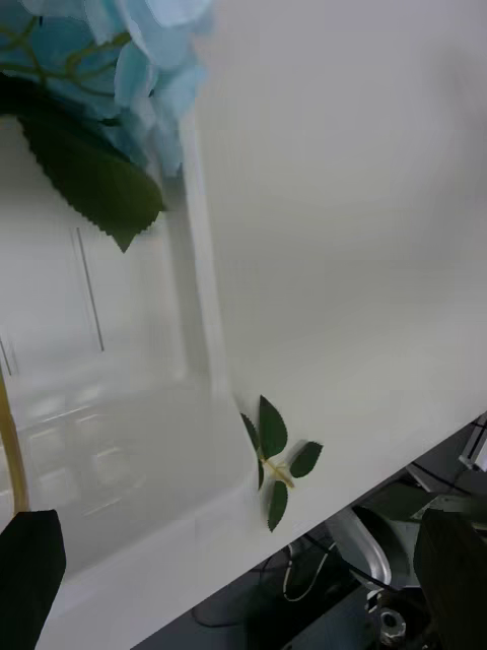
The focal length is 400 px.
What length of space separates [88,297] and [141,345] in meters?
0.05

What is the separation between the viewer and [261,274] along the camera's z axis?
31.2 centimetres

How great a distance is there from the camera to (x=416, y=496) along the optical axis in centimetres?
68.9

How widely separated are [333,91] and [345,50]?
0.03 m

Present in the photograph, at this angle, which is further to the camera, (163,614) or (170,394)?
(163,614)

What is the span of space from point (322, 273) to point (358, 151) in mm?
109

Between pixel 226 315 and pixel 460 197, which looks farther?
pixel 460 197

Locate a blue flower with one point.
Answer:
[131,61]

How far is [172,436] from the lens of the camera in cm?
22.3

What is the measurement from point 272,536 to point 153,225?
30.7 cm

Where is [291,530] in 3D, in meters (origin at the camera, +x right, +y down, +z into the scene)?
(0.050, 0.204, 0.392)

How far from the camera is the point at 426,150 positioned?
38.7cm

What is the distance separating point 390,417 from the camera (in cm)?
44.4

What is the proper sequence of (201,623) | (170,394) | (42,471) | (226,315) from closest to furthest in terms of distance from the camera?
1. (42,471)
2. (170,394)
3. (226,315)
4. (201,623)

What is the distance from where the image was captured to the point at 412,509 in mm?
659

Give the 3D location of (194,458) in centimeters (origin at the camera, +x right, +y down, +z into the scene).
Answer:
(-2.4, 6.9, 20.5)

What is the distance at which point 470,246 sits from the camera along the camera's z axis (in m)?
0.46

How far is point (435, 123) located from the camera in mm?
386
